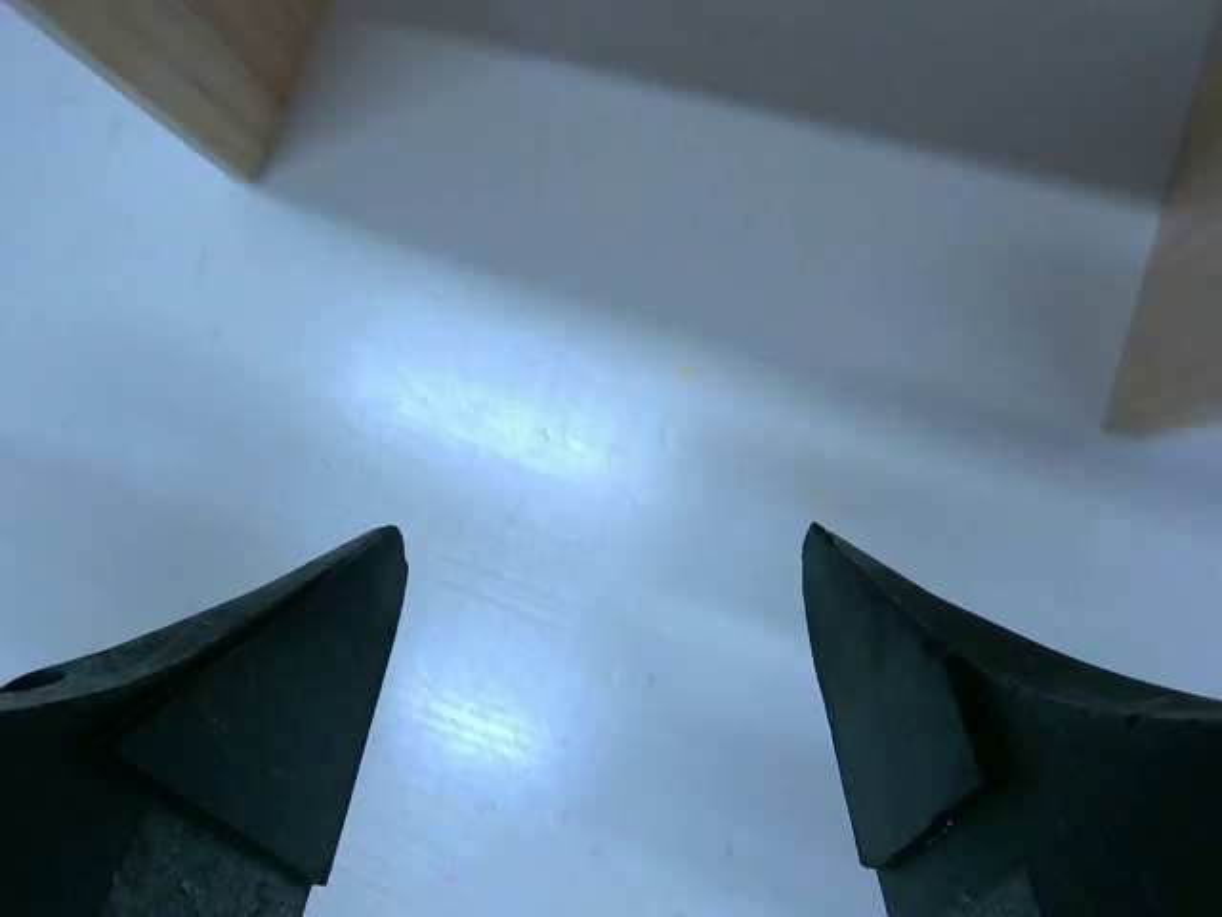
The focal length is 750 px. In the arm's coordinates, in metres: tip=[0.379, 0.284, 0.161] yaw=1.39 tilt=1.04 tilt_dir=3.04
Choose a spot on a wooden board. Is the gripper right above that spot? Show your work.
Wooden board: at (210, 65)
Where the gripper would land: (671, 561)
Offset right in the picture ~ -0.175 m
Offset up in the picture ~ 0.194 m
Picture right, in the arm's axes = (cos(yaw), sin(yaw)) = (cos(1.39), sin(1.39)) = (0.180, 0.984)
Picture up, in the arm's axes = (-sin(yaw), cos(yaw)) = (-0.984, 0.180)
Move = offset right * picture right + offset up * picture up = -0.175 * (0.180, 0.984) + 0.194 * (-0.984, 0.180) = (-0.222, -0.137) m
New position = tip + move = (0.379, 0.284) + (-0.222, -0.137) = (0.157, 0.147) m
Distance to move = sqrt((-0.222)**2 + (-0.137)**2) = 0.261 m
Lined up (within 0.02 m)? 0.261 >= 0.02, so no
